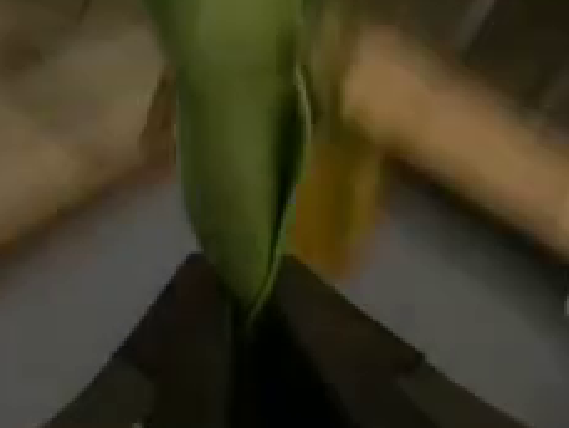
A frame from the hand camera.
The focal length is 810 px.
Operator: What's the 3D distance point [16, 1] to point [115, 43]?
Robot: roughly 0.303 meters
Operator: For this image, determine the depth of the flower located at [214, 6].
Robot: Close to 0.086 meters.
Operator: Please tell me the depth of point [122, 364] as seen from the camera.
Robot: Around 0.074 meters.
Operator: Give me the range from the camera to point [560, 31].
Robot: About 2.744 meters from the camera.
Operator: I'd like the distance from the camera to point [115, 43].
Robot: I'd estimate 2.112 meters.
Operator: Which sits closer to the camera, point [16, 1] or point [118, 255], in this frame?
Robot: That would be point [118, 255].
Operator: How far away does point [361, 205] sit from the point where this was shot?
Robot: That's 0.526 meters.
